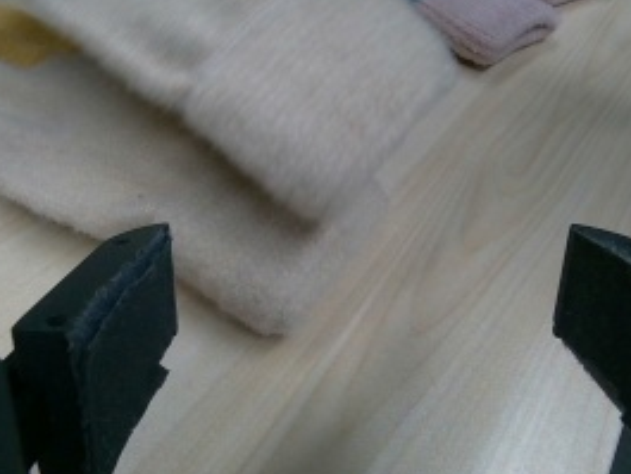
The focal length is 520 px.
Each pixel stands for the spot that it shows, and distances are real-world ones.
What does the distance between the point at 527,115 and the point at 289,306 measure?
16.9 cm

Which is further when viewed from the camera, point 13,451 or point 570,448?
point 570,448

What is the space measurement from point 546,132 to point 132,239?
0.215 metres

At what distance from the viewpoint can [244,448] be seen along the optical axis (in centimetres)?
14.1

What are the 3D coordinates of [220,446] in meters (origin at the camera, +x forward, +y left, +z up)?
(0.140, 0.026, -0.056)

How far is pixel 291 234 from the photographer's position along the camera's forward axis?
0.163 meters

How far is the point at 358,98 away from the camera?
0.153m

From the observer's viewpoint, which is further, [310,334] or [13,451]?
[310,334]

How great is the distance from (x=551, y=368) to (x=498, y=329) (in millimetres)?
20

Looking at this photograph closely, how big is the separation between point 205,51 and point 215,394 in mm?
99

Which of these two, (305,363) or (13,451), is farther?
(305,363)

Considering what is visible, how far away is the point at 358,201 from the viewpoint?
0.178m

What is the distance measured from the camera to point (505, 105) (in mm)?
250

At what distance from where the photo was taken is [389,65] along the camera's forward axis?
0.159 metres

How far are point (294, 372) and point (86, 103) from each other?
12.6 cm

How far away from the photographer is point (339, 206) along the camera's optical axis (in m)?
0.155

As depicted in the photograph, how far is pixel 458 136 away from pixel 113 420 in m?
0.196

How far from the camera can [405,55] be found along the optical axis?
0.163 metres

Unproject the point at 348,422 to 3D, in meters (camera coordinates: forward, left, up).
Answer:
(0.149, -0.010, -0.053)

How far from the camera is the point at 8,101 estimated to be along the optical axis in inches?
7.45

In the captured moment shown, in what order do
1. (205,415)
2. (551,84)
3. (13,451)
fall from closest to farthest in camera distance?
(13,451), (205,415), (551,84)

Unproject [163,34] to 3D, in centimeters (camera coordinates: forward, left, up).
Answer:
(15.2, 4.5, 6.0)

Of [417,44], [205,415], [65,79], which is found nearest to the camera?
[205,415]
